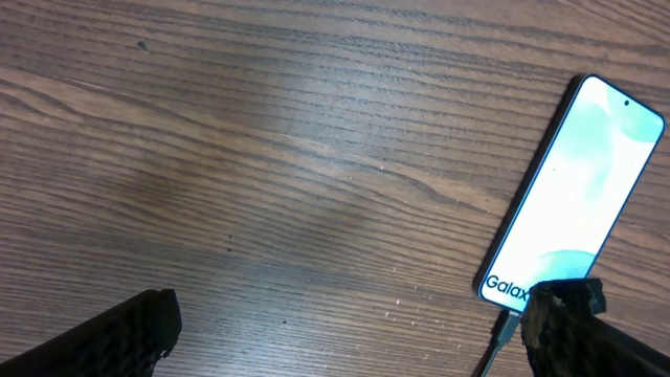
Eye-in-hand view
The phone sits 0.216 m from the camera.
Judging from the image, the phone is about 0.157 m long.
